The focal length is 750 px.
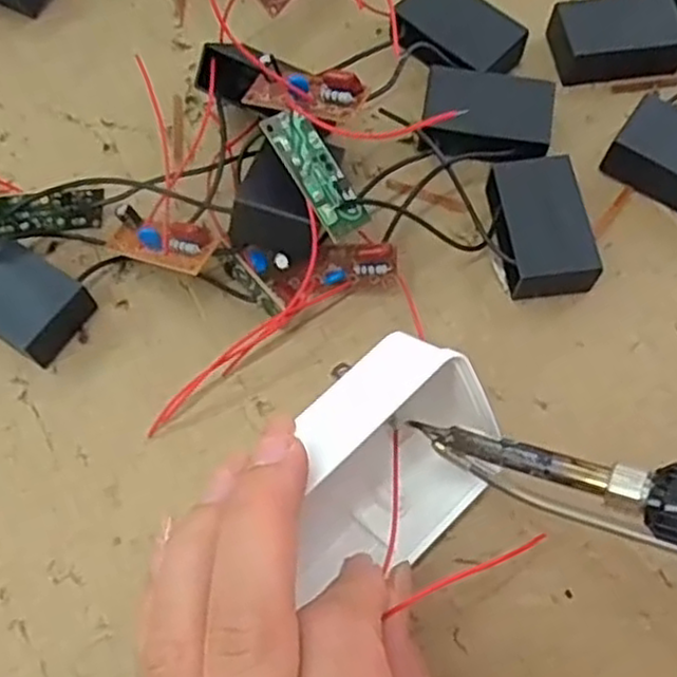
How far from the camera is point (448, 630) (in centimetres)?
22.1

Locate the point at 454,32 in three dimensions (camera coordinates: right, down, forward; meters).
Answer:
(0.046, -0.120, 0.292)

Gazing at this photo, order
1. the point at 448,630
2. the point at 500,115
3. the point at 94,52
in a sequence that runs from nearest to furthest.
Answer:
the point at 448,630, the point at 500,115, the point at 94,52

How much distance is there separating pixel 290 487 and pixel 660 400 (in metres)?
0.145

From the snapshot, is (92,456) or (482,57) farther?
(482,57)

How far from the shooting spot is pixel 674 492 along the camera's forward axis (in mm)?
172

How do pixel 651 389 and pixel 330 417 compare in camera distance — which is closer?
pixel 330 417

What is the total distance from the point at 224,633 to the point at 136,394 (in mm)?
119

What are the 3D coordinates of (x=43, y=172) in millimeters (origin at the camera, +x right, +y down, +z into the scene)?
(-111, -62, 282)

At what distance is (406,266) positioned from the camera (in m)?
0.270

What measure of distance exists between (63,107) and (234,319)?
0.384ft

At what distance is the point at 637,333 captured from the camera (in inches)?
10.23

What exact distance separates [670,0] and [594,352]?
0.495 ft

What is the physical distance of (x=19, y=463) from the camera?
241 millimetres

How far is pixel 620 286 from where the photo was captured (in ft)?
0.873

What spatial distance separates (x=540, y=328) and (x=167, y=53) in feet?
0.613

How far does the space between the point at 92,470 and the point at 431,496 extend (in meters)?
0.108

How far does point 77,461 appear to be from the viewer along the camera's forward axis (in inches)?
9.50

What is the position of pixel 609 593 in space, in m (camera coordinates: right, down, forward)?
(0.082, 0.077, 0.226)

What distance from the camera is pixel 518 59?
304 mm

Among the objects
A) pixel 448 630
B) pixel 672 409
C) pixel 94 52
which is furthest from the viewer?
pixel 94 52

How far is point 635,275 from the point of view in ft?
0.878

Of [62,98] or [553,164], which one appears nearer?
[553,164]
